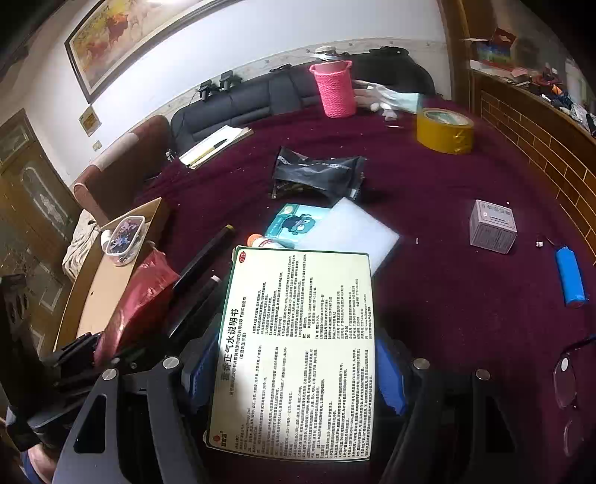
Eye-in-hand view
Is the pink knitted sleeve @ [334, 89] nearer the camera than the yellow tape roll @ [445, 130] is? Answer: no
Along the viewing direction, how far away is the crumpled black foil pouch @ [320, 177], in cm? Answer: 24.3 cm
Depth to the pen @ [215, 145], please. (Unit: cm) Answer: 56.0 cm
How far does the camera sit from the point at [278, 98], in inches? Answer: 46.5 in
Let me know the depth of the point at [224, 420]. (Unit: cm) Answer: 7.3 cm
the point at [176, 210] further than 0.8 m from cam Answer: no
